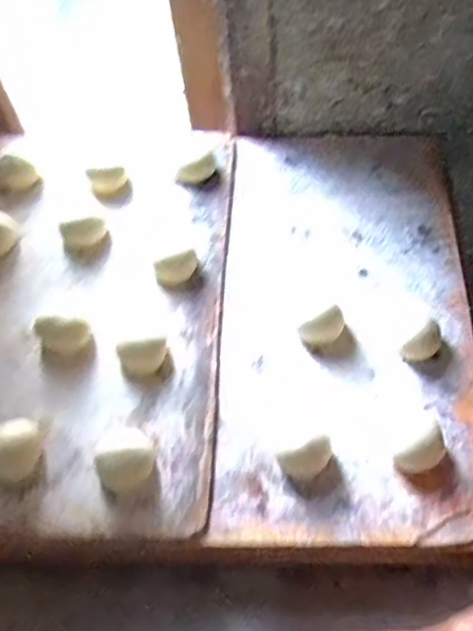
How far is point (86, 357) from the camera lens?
0.509 meters

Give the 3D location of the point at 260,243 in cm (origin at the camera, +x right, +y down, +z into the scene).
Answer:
(2.3, -6.8, 57.6)

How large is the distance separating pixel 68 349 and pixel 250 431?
170mm

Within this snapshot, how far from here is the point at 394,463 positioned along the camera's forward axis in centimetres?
43.5

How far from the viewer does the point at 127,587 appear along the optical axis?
17.80 inches

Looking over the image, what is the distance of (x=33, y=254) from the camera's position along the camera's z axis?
58.4 cm

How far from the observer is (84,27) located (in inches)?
28.64

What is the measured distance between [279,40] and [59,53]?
0.301 meters

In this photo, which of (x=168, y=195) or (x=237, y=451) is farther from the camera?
(x=168, y=195)

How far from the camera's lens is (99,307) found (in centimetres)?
54.0

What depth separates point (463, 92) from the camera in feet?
2.022

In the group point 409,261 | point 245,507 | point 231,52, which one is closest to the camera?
point 245,507

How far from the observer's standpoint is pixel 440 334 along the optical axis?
19.32 inches

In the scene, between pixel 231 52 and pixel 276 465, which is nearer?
pixel 276 465

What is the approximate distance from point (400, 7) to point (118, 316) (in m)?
0.378

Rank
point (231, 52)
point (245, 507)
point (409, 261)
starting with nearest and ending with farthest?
point (245, 507), point (409, 261), point (231, 52)

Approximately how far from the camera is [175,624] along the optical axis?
1.444 feet

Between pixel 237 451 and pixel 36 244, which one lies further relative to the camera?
pixel 36 244

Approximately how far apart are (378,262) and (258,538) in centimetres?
27.0

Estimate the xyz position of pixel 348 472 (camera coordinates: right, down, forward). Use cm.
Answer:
(8.5, 12.0, 44.3)

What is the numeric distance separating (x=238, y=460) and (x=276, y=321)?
131mm

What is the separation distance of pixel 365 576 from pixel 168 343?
0.807 ft

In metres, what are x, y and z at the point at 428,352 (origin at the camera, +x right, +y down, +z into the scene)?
(0.156, 0.030, 0.473)
